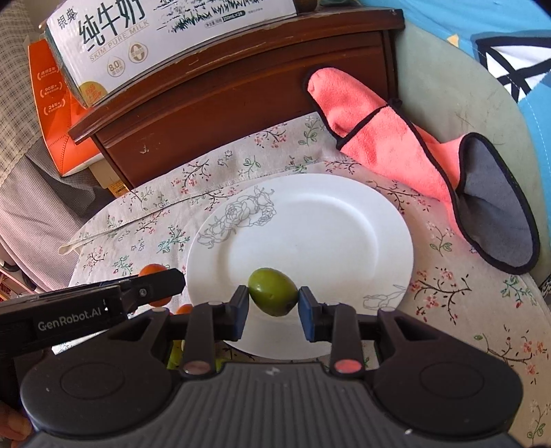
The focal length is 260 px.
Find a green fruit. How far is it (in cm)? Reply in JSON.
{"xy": [273, 291], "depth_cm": 13.6}
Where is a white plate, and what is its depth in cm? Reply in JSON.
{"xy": [310, 221], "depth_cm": 25.2}
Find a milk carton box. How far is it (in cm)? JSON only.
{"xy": [145, 38], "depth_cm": 24.6}
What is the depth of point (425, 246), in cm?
20.4
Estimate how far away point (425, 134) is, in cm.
26.0
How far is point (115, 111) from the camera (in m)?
0.265
